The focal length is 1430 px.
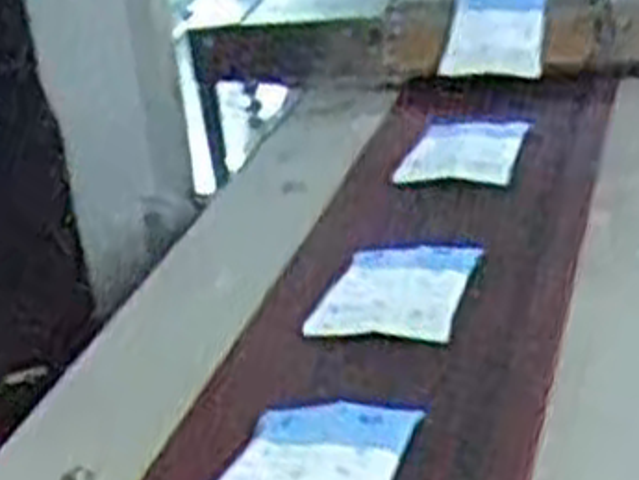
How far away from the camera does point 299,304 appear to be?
1112 millimetres

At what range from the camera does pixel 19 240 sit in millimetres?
1432

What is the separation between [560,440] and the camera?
1.505 meters

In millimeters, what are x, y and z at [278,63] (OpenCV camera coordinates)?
(-37, -162, 1328)

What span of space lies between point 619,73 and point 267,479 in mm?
747

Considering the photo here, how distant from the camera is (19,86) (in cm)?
138.4

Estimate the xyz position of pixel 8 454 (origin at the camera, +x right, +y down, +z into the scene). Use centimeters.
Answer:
(-26.9, 18.7, 124.9)

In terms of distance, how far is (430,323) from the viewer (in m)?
0.845

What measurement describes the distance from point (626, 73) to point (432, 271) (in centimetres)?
49.3

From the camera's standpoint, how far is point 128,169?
146.6 cm

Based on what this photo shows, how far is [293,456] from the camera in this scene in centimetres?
72.1

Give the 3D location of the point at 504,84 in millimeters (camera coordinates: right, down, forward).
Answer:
(172, -144, 1319)

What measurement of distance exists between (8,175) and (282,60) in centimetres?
30.9

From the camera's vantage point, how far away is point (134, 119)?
144.5cm

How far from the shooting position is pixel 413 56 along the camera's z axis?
1.289 metres
